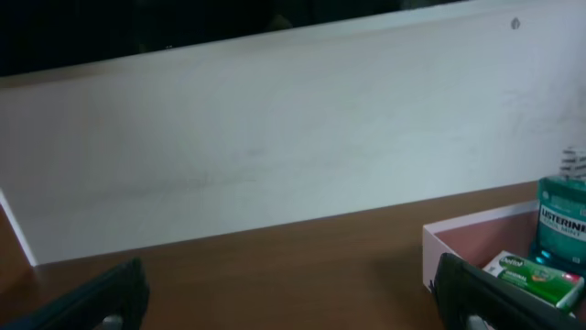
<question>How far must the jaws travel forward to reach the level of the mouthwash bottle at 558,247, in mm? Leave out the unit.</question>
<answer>221</answer>
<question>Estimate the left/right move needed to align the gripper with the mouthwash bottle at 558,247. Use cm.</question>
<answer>right: 33.7</answer>
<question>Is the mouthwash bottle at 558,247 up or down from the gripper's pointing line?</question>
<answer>down</answer>
